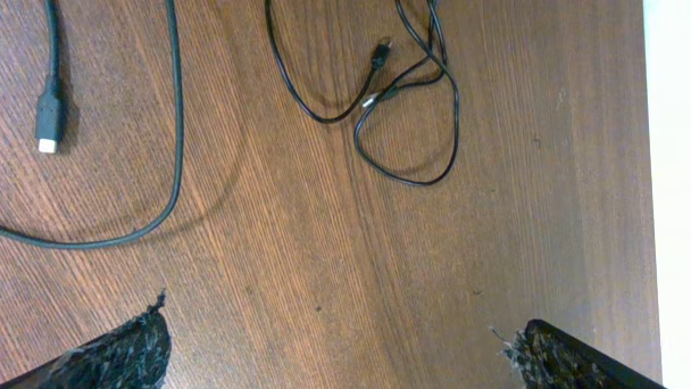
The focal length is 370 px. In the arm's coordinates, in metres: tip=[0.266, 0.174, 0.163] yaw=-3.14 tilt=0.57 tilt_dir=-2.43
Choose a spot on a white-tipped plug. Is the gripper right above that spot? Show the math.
White-tipped plug: pixel (50, 114)
Spot straight below the gripper: (237, 231)
Offset right in the image ≈ -0.098 m
Offset up in the image ≈ 0.071 m
Image right, in the arm's axes = (cos(yaw), sin(yaw)) = (cos(-3.14), sin(-3.14)) = (-1.000, -0.002)
Image up, in the arm's axes = (-sin(yaw), cos(yaw)) = (0.002, -1.000)
Move = offset right × image right + offset up × image up = -0.098 × (-1.000, -0.002) + 0.071 × (0.002, -1.000) = (0.098, -0.071) m
New position = tip + move = (0.266, 0.174) + (0.098, -0.071) = (0.364, 0.103) m
Length of the move = √(0.098² + (-0.071)²) = 0.121 m
Lined up (within 0.02 m)? 0.121 ≥ 0.02, so no
